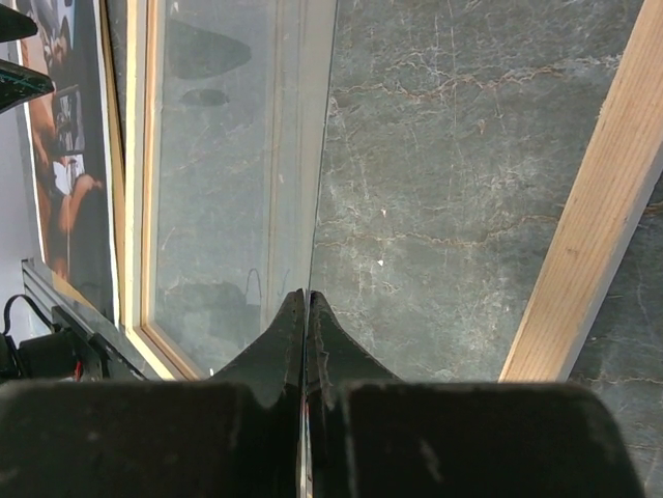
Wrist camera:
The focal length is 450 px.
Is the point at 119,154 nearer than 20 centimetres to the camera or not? no
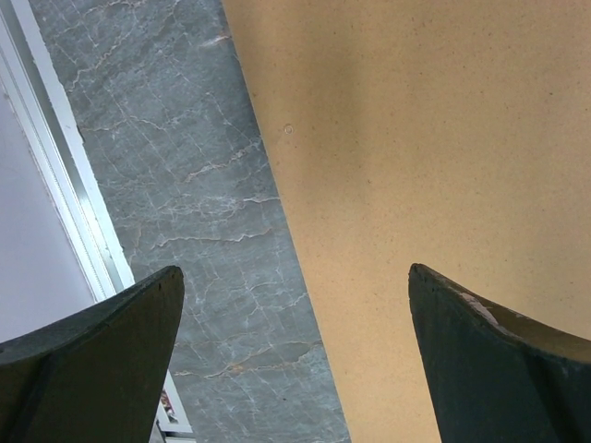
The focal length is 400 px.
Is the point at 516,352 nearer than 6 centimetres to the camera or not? no
